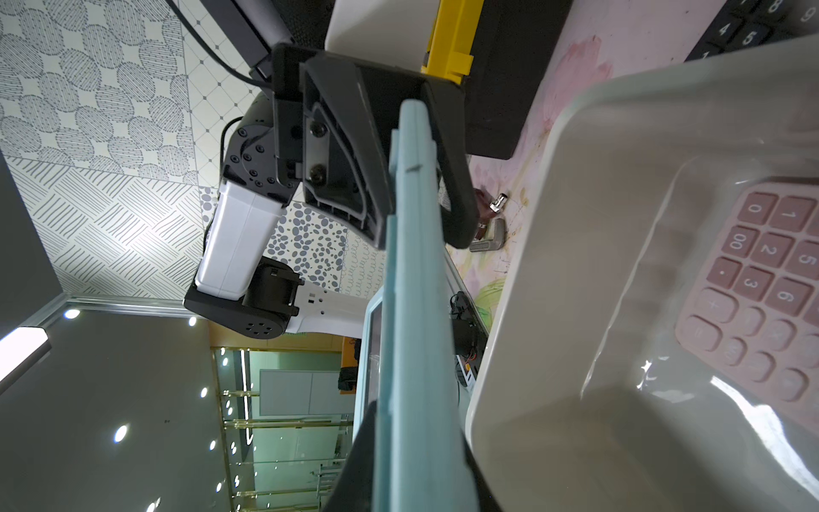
Query: From the fingertips, how would one move along the gripper's axes to arrive at the black calculator?
A. right: 234mm, down: 127mm, forward: 190mm
B. left: 234mm, down: 127mm, forward: 190mm
C. left: 234mm, up: 127mm, forward: 190mm
D. right: 234mm, up: 127mm, forward: 190mm
Result: D.
